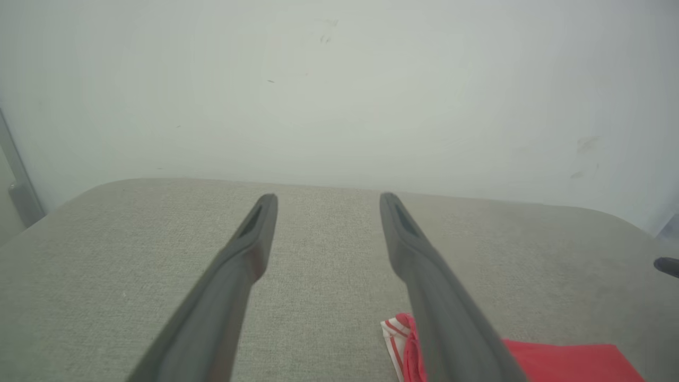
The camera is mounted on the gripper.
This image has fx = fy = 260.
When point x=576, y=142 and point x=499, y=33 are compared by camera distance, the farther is point x=576, y=142.
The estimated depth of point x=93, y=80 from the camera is 54 centimeters.
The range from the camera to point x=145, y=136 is 60 centimeters.
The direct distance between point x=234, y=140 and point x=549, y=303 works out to 63 centimeters.
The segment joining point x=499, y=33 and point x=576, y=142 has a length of 38 centimeters.
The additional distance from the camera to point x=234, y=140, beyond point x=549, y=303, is 32 centimeters.
